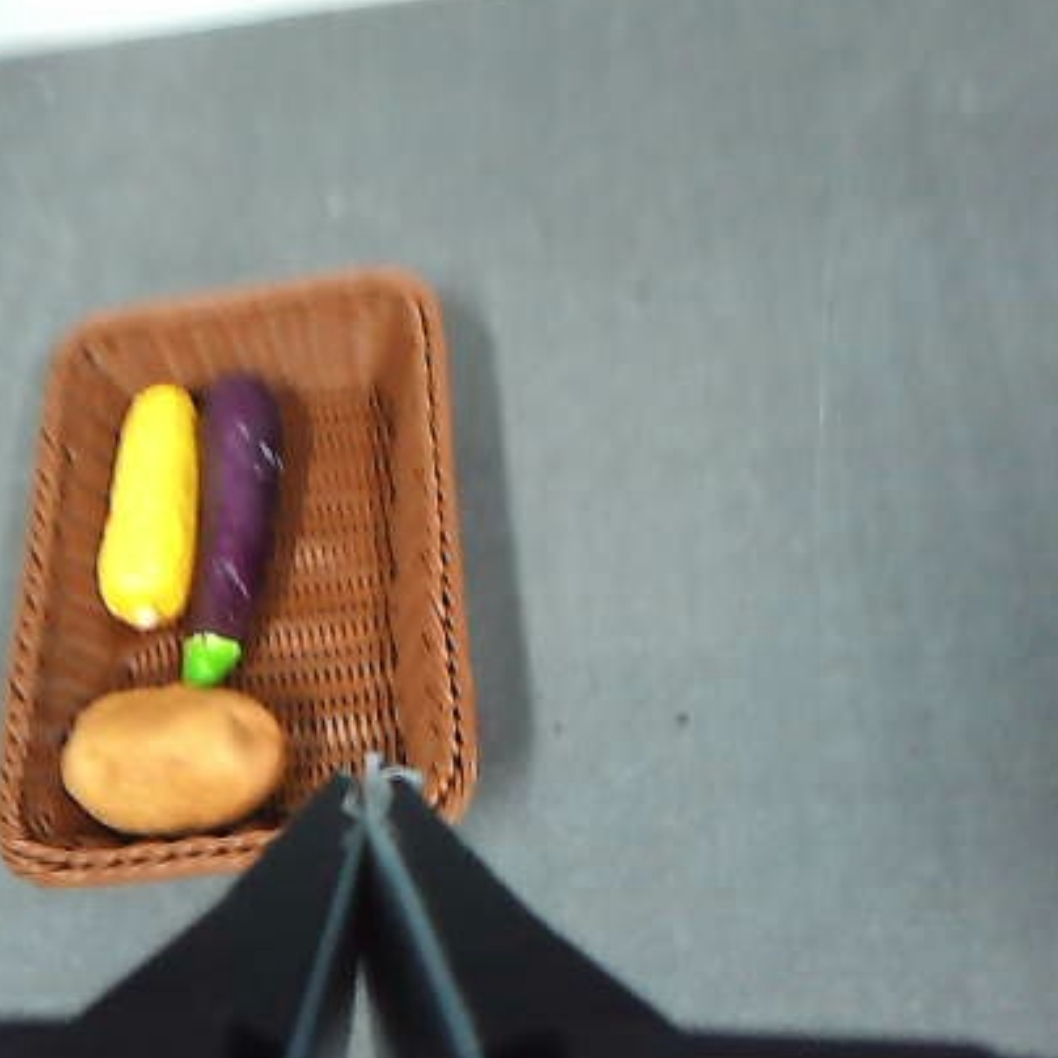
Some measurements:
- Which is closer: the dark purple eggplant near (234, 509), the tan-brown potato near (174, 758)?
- The closer one is the tan-brown potato.
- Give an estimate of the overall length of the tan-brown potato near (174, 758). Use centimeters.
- I'd say 9.0 centimeters.
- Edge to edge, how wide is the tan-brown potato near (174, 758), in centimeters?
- Best guess: 6.0 centimeters.
